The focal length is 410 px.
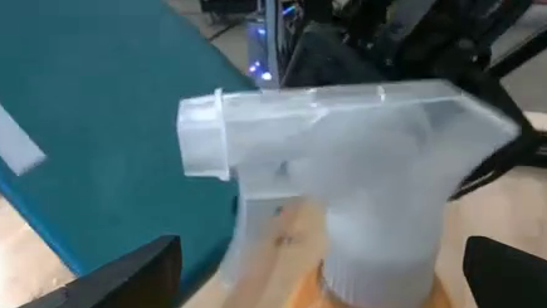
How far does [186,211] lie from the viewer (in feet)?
0.517

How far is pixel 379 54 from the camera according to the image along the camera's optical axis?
0.511 feet

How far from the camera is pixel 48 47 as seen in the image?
171 mm

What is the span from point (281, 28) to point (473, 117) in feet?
7.392

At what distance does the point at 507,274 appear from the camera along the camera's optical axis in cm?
8.6

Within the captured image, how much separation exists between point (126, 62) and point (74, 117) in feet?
0.104

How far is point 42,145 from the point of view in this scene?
15.6 cm

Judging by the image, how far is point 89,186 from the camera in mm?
154

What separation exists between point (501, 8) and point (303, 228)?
1.147ft

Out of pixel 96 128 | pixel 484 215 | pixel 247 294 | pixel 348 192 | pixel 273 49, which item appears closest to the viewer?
pixel 348 192

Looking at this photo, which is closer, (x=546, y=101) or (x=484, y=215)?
(x=484, y=215)

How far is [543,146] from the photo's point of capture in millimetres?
539

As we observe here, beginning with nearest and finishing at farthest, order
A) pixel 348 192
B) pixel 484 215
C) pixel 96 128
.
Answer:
pixel 348 192, pixel 96 128, pixel 484 215

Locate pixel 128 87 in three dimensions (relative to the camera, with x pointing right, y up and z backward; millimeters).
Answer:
(-59, 27, -171)

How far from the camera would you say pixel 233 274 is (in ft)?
0.517

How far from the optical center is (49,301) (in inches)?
2.69

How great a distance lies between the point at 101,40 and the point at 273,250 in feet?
0.971

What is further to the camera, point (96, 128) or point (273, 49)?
point (273, 49)

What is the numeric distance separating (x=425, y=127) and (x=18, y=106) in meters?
0.149

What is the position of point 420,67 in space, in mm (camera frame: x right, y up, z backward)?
(57, 33, -158)

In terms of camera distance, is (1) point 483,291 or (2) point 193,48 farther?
(2) point 193,48

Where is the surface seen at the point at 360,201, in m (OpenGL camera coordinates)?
(0.029, -0.016, -0.135)

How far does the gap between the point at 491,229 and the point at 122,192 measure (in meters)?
0.408
